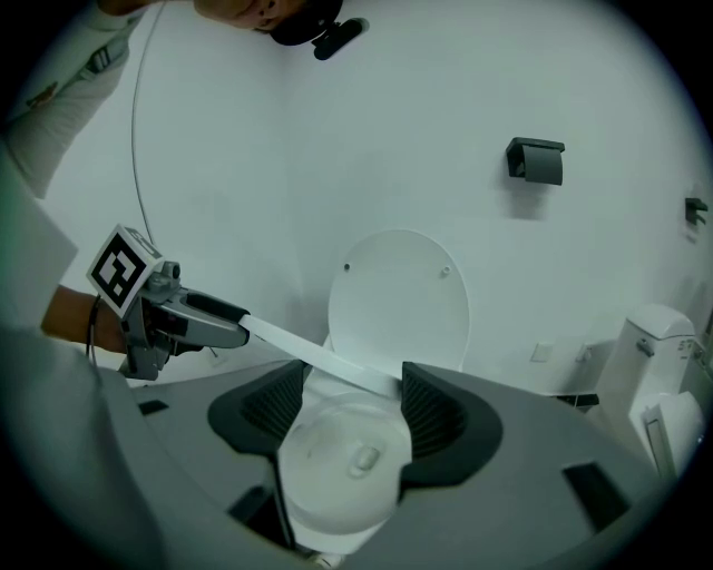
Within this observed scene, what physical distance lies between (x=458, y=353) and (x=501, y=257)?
40.8 cm

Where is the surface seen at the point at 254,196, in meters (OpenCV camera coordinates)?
(-0.505, -0.429, 0.715)

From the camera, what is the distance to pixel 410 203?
586 mm

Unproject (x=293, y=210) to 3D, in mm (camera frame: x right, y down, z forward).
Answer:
(-355, -407, 890)

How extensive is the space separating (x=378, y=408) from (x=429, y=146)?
840mm

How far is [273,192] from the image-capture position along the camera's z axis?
805 mm

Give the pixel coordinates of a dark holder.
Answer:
(534,160)

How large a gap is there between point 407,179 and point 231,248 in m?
0.798

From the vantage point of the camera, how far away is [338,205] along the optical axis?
743 millimetres

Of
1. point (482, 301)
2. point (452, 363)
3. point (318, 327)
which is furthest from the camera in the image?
point (318, 327)

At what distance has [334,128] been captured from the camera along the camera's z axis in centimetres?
62.6

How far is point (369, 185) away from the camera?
64.3cm

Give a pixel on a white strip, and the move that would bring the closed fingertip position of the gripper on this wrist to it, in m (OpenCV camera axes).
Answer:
(300, 347), offset (-0.032, -0.006, 0.005)

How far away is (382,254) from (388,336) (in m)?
0.209

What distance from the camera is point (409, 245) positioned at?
14.52 inches

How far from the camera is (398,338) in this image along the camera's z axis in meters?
0.398

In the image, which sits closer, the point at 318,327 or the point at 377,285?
the point at 377,285

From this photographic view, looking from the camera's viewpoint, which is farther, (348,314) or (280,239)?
(280,239)

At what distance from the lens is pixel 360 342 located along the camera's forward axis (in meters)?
0.453
